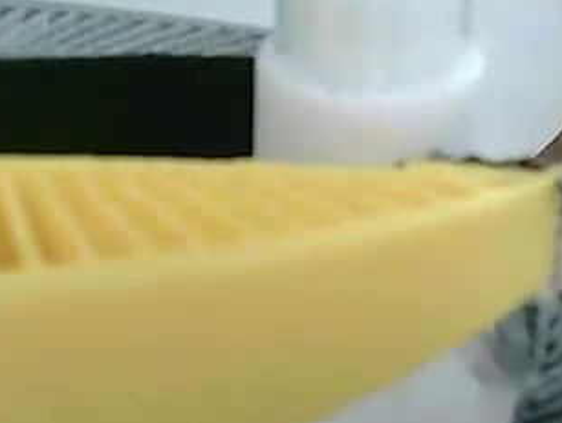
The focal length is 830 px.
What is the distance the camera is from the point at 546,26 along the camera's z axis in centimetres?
48.5

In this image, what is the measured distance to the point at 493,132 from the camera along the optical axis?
405 millimetres

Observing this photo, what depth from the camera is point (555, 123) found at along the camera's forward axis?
1.310ft

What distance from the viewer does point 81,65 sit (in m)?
0.095

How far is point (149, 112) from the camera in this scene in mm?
98

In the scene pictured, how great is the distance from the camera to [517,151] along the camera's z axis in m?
0.389

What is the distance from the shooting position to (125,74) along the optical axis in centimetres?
9.6

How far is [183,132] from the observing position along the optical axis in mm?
100

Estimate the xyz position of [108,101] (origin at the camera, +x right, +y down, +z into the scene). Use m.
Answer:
(-0.020, -0.013, 0.097)

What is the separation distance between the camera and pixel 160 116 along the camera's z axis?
0.099 metres
